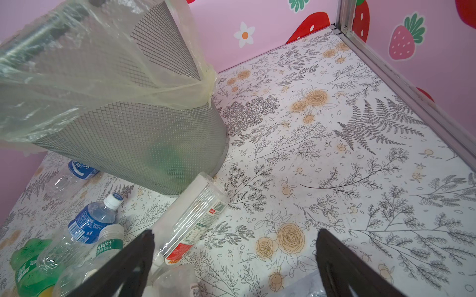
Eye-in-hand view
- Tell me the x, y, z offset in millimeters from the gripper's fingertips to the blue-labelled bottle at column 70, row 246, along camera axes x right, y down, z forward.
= [-318, 135, 227]
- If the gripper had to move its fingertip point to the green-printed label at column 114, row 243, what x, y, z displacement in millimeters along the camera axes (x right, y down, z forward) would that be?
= [-222, 121, 214]
